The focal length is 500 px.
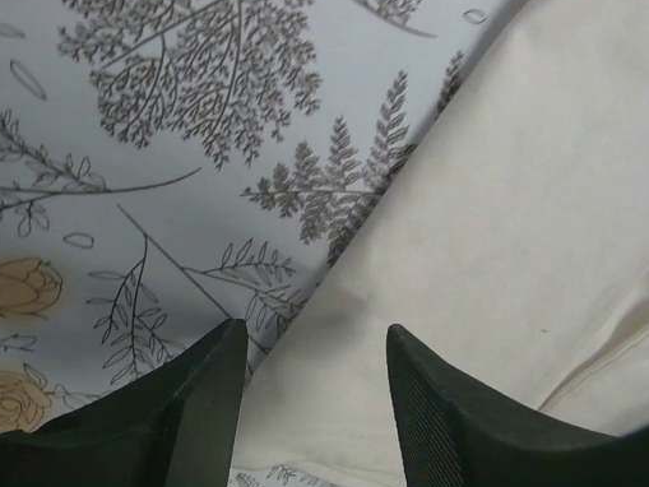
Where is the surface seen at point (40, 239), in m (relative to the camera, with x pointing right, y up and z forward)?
(-0.071, 0.001, 0.123)

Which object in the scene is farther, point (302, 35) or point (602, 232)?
point (602, 232)

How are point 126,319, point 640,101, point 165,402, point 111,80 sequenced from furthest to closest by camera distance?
point 640,101 > point 126,319 > point 111,80 > point 165,402

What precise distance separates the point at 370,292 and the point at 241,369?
52 millimetres

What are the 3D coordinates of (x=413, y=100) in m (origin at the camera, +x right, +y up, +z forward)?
(0.025, 0.040, 0.143)

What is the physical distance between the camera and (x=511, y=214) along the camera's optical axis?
17.3 cm

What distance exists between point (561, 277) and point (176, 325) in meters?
0.147

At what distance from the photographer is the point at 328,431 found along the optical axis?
0.619 ft

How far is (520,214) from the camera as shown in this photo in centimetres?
17.5

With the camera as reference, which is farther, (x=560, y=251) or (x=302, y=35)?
(x=560, y=251)

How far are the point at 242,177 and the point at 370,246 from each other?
0.154ft

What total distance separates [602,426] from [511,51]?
21.4 centimetres

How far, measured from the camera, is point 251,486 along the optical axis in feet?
0.619

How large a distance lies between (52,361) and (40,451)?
109 mm

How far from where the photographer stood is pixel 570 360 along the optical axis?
0.224 m

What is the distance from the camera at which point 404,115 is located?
14.3 centimetres

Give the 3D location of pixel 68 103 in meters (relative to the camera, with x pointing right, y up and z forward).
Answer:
(-0.058, 0.031, 0.113)

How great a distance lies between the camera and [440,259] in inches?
6.73

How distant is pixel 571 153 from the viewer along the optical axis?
171 millimetres

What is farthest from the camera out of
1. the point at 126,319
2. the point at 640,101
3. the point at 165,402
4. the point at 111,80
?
the point at 640,101

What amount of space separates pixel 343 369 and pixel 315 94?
3.74 inches

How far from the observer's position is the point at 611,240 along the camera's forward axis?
0.198m
